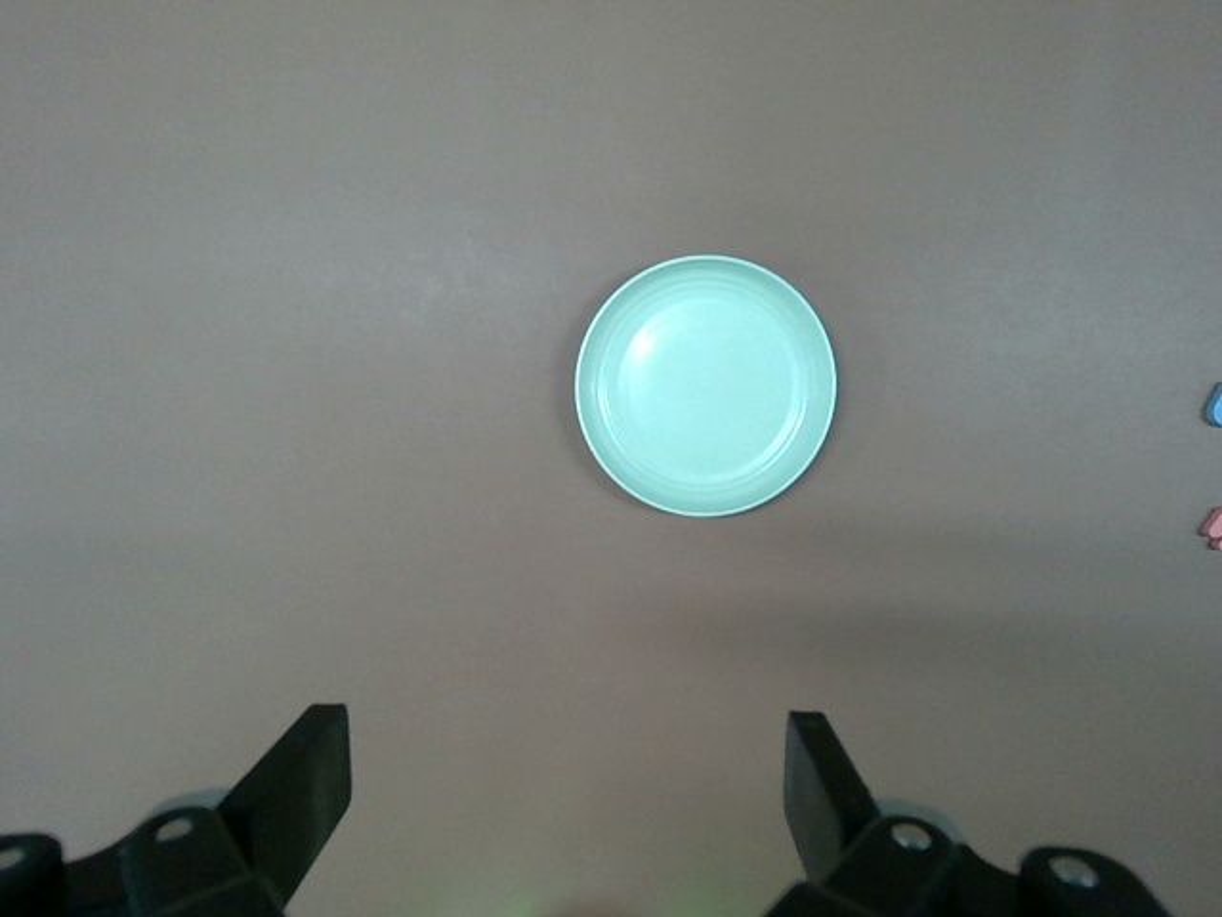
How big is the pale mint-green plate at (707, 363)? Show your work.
Real size ~ 19.9 cm
Opposite edges: (575, 385), (835, 385)
Apparent size = 835 - 575 = 260 px
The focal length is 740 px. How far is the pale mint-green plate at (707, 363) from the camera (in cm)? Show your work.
Distance from the camera = focal length * real size / apparent size = 740 * 19.9 / 260 = 56.6 cm
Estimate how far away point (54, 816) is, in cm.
65.4
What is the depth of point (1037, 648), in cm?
60.5
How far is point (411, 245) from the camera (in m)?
0.587
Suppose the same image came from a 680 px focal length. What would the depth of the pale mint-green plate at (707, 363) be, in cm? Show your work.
Distance from the camera = focal length * real size / apparent size = 680 * 19.9 / 260 = 52.0 cm
